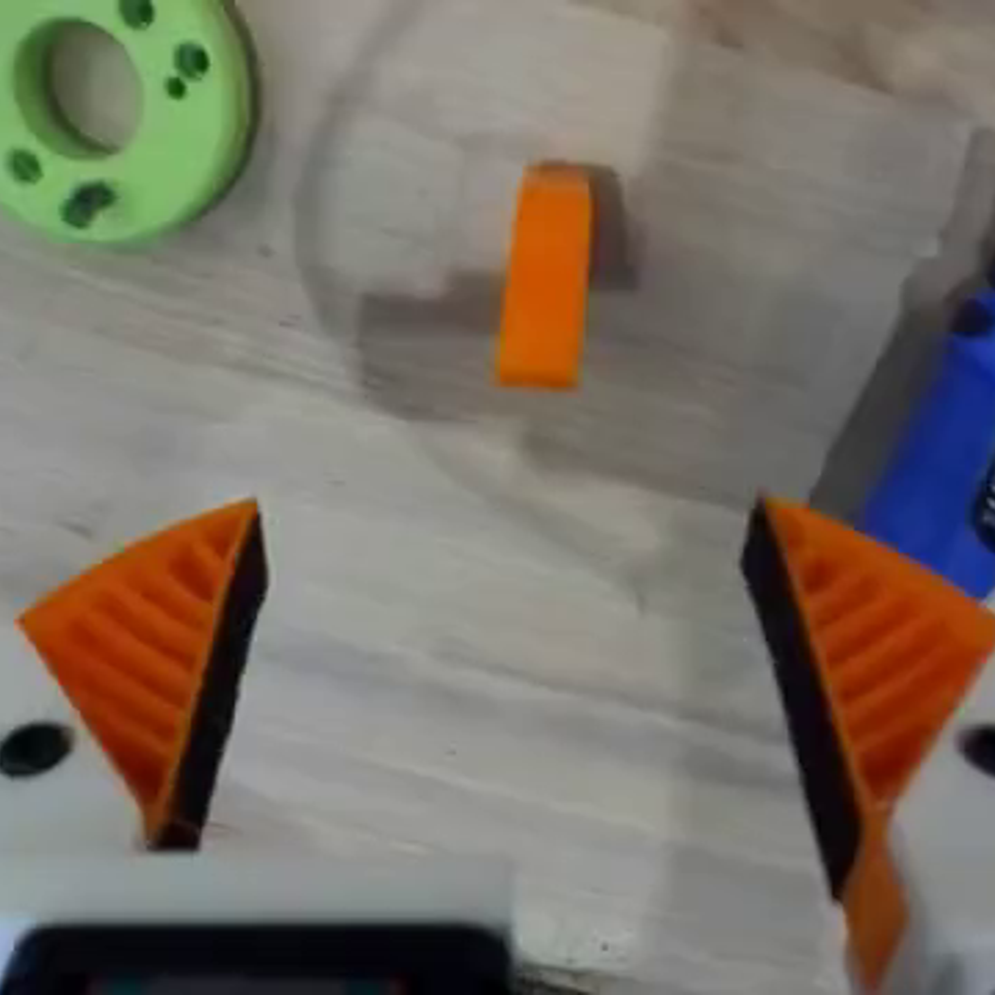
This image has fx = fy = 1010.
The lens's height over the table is 31.7cm.
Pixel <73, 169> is 2.1cm above the table.
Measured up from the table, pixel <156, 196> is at 2.1cm.
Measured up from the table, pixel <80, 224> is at 2.1cm.
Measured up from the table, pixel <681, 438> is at 0.0cm.
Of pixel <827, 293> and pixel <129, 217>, pixel <827, 293> is lower.
